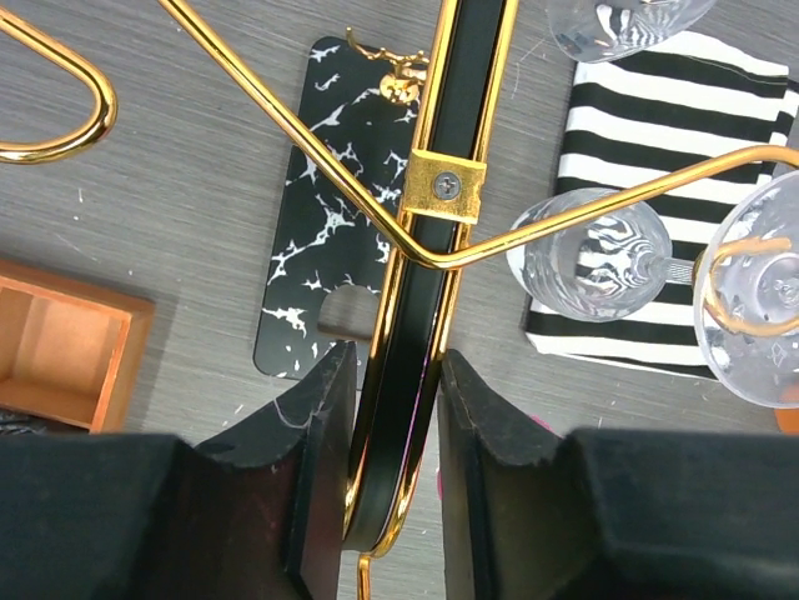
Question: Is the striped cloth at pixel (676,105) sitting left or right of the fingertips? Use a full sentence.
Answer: To bring the tool in line with the striped cloth at pixel (676,105), nudge it right.

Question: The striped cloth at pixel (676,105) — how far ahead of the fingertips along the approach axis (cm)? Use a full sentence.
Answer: The striped cloth at pixel (676,105) lies ahead of the gripper tips, along the gripper axis, by 31.2 cm.

